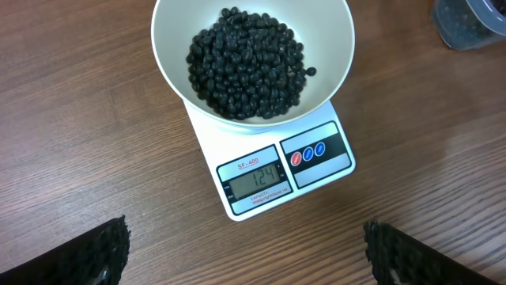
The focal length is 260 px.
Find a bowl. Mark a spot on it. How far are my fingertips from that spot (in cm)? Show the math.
Where the fingertips would meet: pixel (251, 234), depth ≈ 9.5 cm
Bowl: pixel (319, 20), depth ≈ 25.1 cm
Ahead = object depth - fingertip depth = 25.1 - 9.5 = 15.6 cm
Right of the fingertips ≈ 6.4 cm
Down from the fingertips ≈ -15.4 cm
Straight-line distance = √(ahead² + right² + down²) = √(15.6² + 6.4² + (-15.4)²) = 22.8 cm
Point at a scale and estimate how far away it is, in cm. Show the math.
Location: (273, 162)
Edges: (207, 163), (336, 114)
Apparent size = √((336 - 207)² + (163 - 114)²) = 138 px
True size ≈ 15.1 cm
Depth = focal length × true size / apparent size = 260 × 15.1 / 138 = 28.4 cm
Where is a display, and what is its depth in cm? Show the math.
Location: (261, 178)
Edges: (232, 191), (277, 171)
Apparent size = √((277 - 232)² + (191 - 171)²) = 49 px
True size ≈ 5.2 cm
Depth = focal length × true size / apparent size = 260 × 5.2 / 49 = 27.6 cm
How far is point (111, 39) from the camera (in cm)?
30.9
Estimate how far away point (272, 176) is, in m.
0.273
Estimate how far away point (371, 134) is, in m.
0.309
